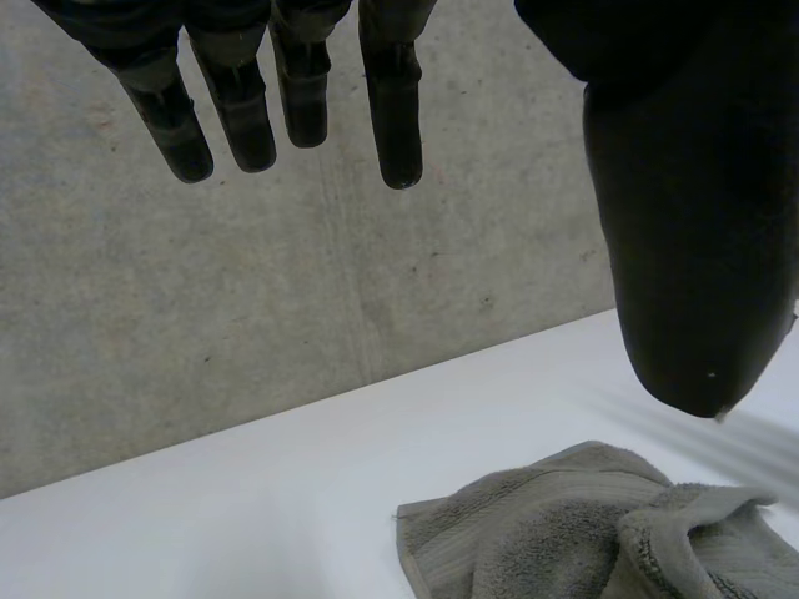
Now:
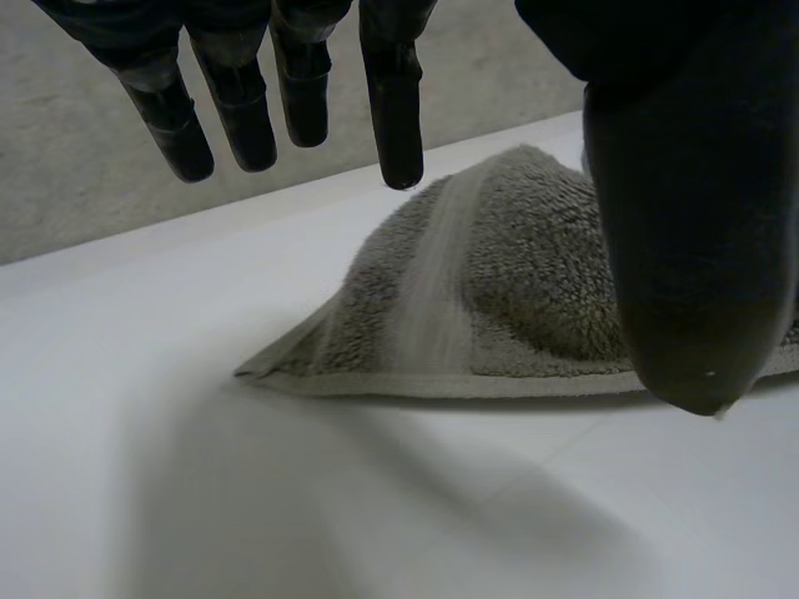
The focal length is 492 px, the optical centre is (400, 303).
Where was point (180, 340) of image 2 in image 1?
[339, 571]
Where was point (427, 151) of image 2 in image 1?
[534, 335]
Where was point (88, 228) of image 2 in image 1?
[257, 409]
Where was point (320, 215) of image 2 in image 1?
[440, 422]
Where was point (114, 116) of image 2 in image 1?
[286, 325]
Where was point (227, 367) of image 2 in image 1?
out of view
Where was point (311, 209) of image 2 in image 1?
[432, 411]
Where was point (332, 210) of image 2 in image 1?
[451, 417]
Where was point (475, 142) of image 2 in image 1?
[578, 328]
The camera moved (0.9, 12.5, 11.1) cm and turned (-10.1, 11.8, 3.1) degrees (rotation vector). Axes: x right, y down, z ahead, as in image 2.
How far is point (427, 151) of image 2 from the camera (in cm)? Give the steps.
Same point in image 1: (534, 335)
Lens distortion: small
Corrected for the turn = (534, 335) rotated by (10.1, -11.8, -3.1) degrees = (429, 244)
Shift in y = 244 - 151 = 93 px
Pixels from centre = 244 - 303 = -59 px
Depth = (focal length * move down - pixels from centre * move ahead) / shift = (492 * 12.5 - (-59) * 11.1) / 93 = (6150 - (-654.9)) / 93 = 6804.9 / 93 = 73.2 cm
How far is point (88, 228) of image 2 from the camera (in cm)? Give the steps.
Same point in image 1: (257, 409)
Lens distortion: small
Corrected for the turn = (257, 409) rotated by (10.1, -11.8, -3.1) degrees = (148, 336)
Shift in y = 336 - 228 = 108 px
Pixels from centre = 336 - 303 = 33 px
Depth = (focal length * move down - pixels from centre * move ahead) / shift = (492 * 12.5 - 33 * 11.1) / 108 = (6150 - 366.3) / 108 = 5783.7 / 108 = 53.6 cm
